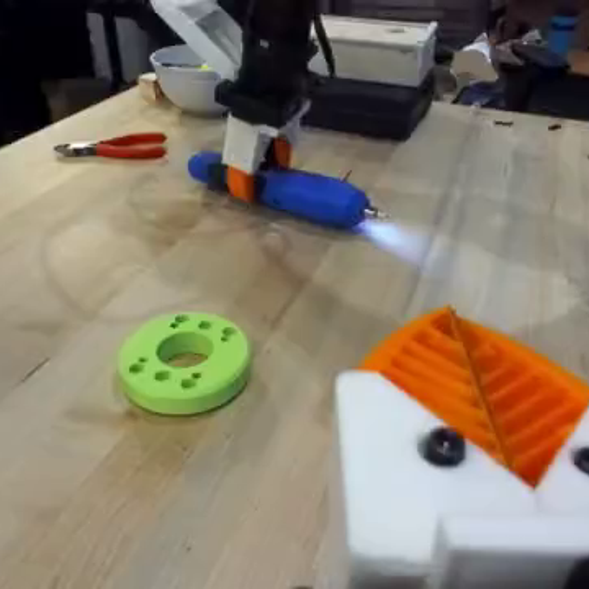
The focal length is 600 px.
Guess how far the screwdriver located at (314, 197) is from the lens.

572 mm

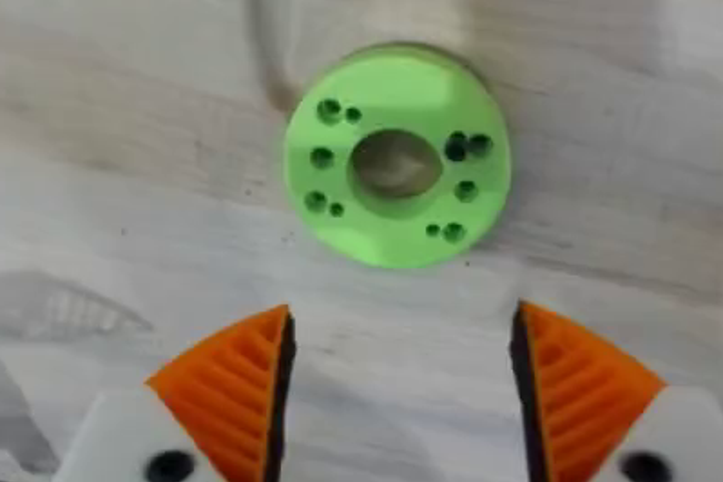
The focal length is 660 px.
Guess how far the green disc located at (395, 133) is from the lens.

266 mm

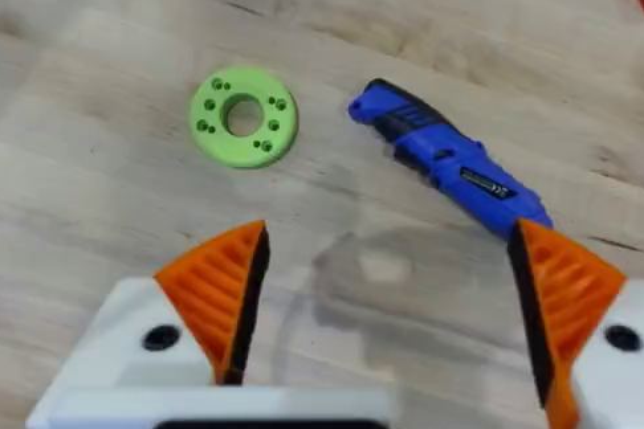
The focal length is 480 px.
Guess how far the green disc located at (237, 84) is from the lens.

417 mm

